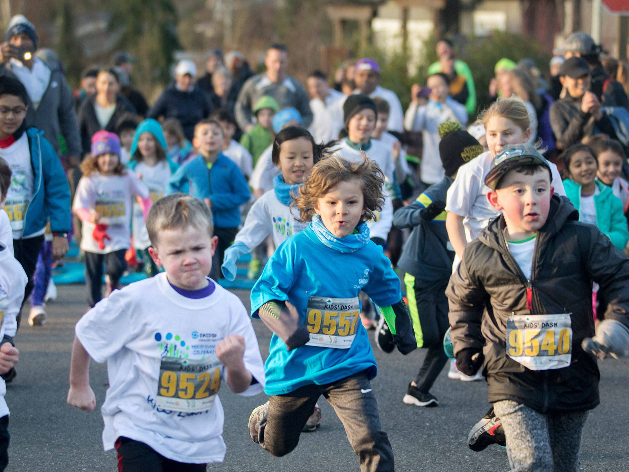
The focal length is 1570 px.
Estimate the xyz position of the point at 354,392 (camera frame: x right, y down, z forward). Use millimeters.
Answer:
(177, 700, 6988)

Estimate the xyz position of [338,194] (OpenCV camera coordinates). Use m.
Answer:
(0.11, -0.19, 7.32)

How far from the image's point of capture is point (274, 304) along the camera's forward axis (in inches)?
273

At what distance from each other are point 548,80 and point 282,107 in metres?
11.3

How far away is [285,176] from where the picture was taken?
10.2 metres

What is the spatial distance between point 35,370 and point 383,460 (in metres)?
5.95

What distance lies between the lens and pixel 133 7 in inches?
2877

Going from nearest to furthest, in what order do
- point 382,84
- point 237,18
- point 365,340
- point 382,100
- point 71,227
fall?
point 365,340 < point 71,227 < point 382,100 < point 382,84 < point 237,18

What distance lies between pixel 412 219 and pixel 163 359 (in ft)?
14.1

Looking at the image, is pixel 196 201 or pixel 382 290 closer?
pixel 196 201

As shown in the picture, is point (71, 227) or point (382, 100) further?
point (382, 100)

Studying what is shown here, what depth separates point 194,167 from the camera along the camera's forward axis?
14.6 m

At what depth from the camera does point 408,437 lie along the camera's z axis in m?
9.39

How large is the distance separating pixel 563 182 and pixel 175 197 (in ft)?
22.8

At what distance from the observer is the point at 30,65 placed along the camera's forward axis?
14.8m

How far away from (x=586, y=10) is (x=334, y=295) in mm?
38746

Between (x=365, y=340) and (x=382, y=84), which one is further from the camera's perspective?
(x=382, y=84)

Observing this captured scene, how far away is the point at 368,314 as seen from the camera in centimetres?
1511

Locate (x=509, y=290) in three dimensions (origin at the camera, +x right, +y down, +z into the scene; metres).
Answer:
(0.82, 0.23, 6.56)

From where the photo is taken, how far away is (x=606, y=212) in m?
12.7

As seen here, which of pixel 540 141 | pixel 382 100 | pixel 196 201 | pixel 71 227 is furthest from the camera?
pixel 382 100

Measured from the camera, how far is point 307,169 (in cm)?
1009

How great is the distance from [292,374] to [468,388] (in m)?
4.46
